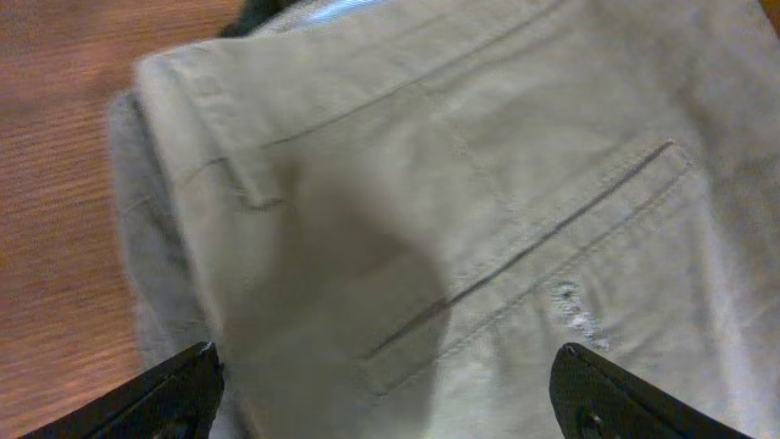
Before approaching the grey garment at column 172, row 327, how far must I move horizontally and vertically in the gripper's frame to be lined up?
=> It's 8.3 centimeters left and 3.1 centimeters down.
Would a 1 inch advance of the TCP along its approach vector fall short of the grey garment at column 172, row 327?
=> Yes
